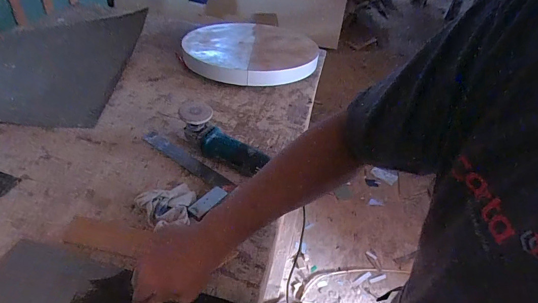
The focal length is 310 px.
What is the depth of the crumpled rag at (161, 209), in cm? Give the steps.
Opposite edges: (135, 206), (195, 194)
True size ≈ 12.8 cm
Apparent size = √((195 - 135)² + (206 - 194)²) = 61 px
Distance = focal length × true size / apparent size = 310 × 12.8 / 61 = 65.0 cm
